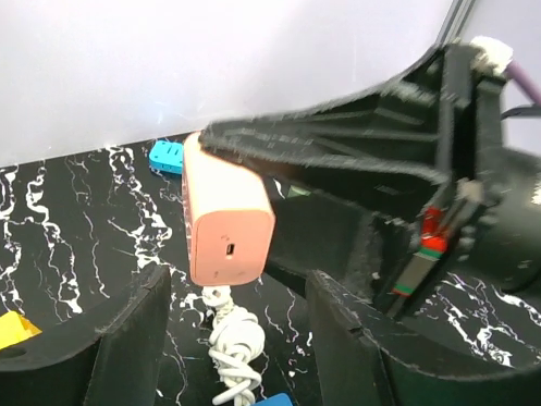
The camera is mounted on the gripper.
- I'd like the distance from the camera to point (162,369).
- 17.3 in
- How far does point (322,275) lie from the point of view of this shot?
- 5.6 in
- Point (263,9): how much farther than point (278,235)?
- 18.1 in
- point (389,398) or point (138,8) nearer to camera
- point (389,398)
